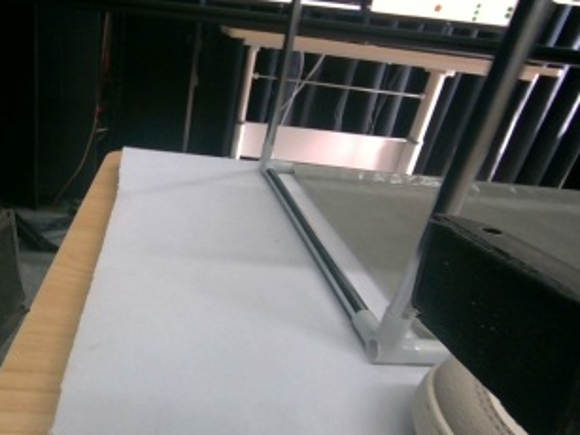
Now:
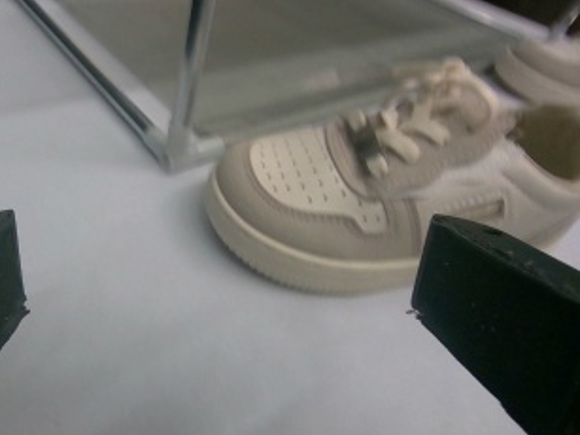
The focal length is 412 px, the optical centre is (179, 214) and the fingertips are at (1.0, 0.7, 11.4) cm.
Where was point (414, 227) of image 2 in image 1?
out of view
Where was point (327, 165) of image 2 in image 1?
out of view
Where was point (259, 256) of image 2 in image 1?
out of view
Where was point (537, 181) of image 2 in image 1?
out of view
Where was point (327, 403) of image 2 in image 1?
out of view
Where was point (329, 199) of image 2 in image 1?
out of view
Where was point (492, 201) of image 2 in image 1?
out of view
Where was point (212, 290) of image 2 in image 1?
out of view
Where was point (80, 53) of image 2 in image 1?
[310, 229]
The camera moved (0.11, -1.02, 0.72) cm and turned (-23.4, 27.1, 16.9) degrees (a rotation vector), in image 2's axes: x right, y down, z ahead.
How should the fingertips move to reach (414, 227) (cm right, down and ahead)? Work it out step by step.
Same point in image 1: out of view, so can't triangulate
Depth ~ 16.0 cm
Right of the camera = (x - centre x) * depth / focal length = (414 - 179) * 16.0 / 412 = 9.1 cm
Down from the camera = (y - centre y) * depth / focal length = (227 - 214) * 16.0 / 412 = 0.5 cm
Offset = (right, down, depth) - fingertips = (9.1, 0.5, 16.0) - (1.0, 0.7, 11.4) = (8.1, -0.2, 4.6) cm
Between the fingers? no
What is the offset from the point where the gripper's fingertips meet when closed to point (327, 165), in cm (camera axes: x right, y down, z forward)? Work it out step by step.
Same point in image 1: out of view, so can't triangulate
Depth ~ 16.5 cm
Right of the camera = (x - centre x) * depth / focal length = (327 - 179) * 16.5 / 412 = 5.9 cm
Down from the camera = (y - centre y) * depth / focal length = (165 - 214) * 16.5 / 412 = -2.0 cm
Offset = (right, down, depth) - fingertips = (5.9, -2.0, 16.5) - (1.0, 0.7, 11.4) = (4.9, -2.7, 5.1) cm
Between the fingers? no
